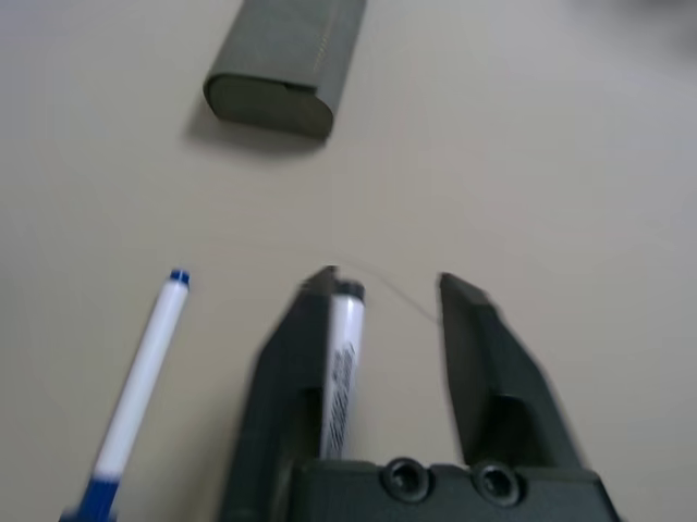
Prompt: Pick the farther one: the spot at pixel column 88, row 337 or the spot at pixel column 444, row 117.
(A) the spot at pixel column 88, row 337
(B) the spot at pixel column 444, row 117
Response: B

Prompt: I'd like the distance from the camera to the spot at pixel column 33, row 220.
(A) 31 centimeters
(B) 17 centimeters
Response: B

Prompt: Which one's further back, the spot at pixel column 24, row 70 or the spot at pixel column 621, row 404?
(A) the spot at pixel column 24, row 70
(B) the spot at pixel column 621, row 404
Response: A

